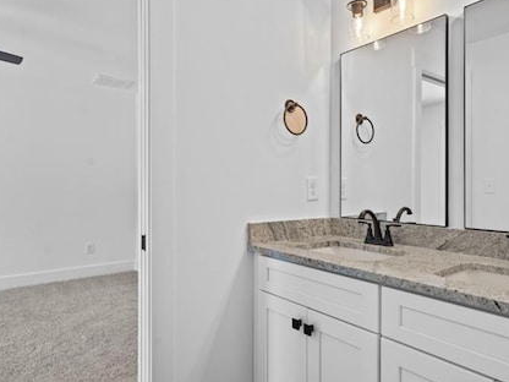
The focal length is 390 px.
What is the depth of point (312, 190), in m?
2.137
